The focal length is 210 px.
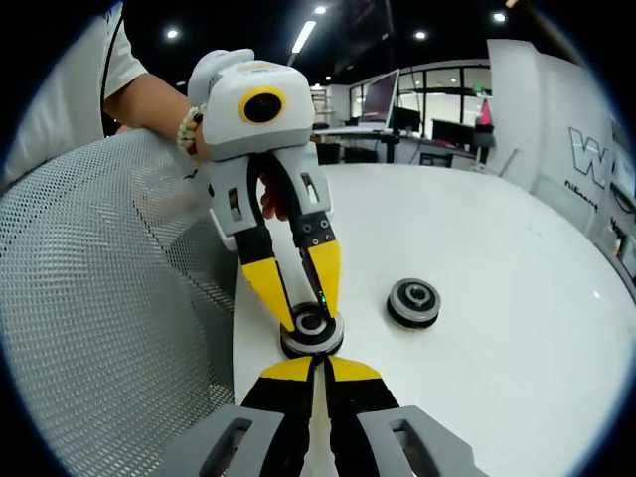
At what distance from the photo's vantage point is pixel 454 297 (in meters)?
0.164

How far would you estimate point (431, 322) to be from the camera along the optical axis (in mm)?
136

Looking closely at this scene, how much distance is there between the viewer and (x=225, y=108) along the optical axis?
91 mm

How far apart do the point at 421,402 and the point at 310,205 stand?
149 mm

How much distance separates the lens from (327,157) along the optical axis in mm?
3282

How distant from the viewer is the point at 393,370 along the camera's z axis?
11.7cm

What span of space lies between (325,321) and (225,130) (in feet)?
0.449

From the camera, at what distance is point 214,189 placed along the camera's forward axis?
0.126 meters

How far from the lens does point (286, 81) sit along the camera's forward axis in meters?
0.092

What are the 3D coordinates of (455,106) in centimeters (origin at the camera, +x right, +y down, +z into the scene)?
(216.7, -234.6, 223.1)

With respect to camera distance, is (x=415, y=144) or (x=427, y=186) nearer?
(x=427, y=186)

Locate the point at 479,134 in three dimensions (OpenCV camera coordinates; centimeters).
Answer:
(171.0, -127.3, 150.4)

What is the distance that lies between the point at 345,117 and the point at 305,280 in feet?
18.493

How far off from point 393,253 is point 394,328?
98mm

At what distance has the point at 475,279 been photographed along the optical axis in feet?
0.594

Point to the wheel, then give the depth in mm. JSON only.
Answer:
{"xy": [311, 331], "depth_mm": 125}

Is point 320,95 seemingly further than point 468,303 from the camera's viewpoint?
Yes

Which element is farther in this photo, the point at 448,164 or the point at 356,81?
the point at 356,81
